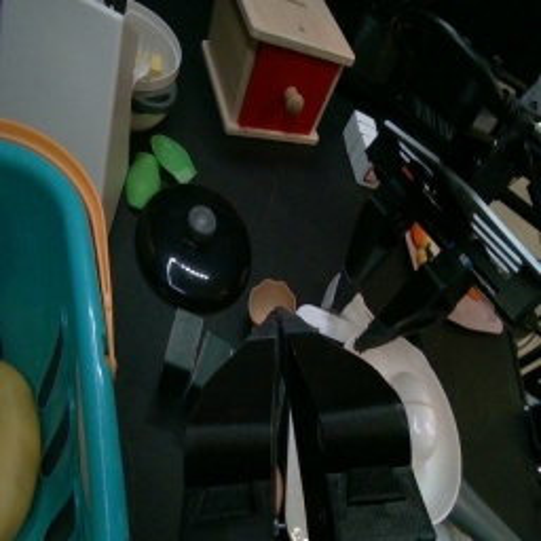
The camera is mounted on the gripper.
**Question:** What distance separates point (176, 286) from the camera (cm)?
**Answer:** 29.8cm.

